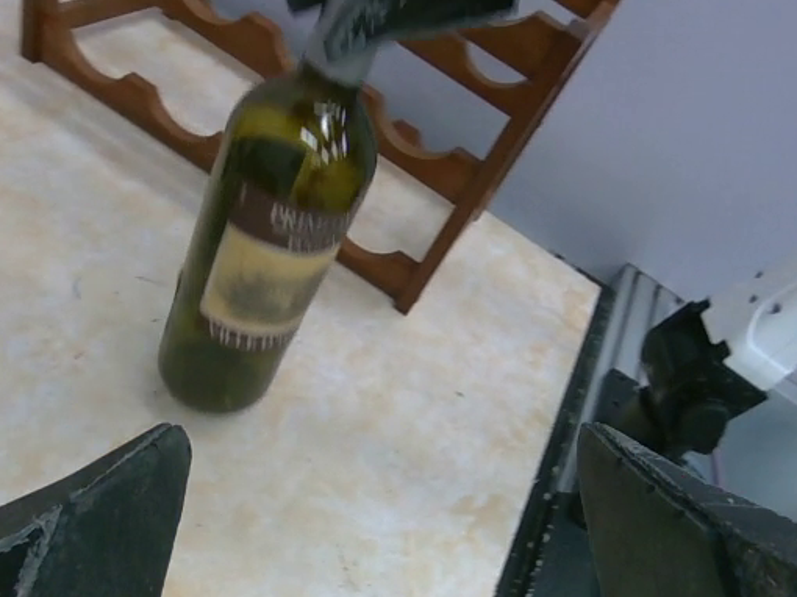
> Which way should the scalloped rack rail @ 536,44 slide to get closer to the centre of the photo, right or left?
left
> Would the right arm have the shorter reach to the scalloped rack rail @ 536,44, if arms stood at the photo's left and right edges?
yes
> In a depth map from this camera where larger values mean farther, would the scalloped rack rail @ 536,44 have a smaller value than the olive-green wine bottle @ 297,158?
no
